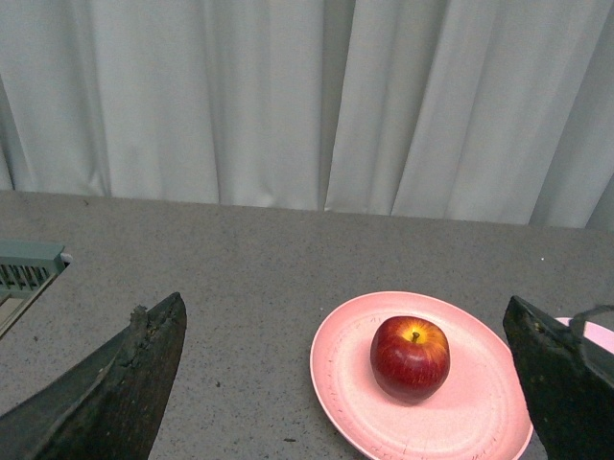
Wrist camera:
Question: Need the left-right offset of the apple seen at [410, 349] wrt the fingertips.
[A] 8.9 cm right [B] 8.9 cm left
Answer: [A] 8.9 cm right

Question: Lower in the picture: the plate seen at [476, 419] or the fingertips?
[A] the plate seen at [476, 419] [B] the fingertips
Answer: [A] the plate seen at [476, 419]

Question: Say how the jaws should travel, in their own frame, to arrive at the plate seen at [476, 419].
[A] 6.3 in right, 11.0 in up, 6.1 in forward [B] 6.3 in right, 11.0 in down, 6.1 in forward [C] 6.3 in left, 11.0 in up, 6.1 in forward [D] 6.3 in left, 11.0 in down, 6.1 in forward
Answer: [B] 6.3 in right, 11.0 in down, 6.1 in forward

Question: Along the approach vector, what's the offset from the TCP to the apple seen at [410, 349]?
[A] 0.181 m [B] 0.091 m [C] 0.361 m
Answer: [A] 0.181 m

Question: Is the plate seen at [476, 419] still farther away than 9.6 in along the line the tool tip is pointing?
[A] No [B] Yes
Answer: [A] No

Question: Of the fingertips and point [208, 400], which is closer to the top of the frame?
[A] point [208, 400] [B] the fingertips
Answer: [B] the fingertips

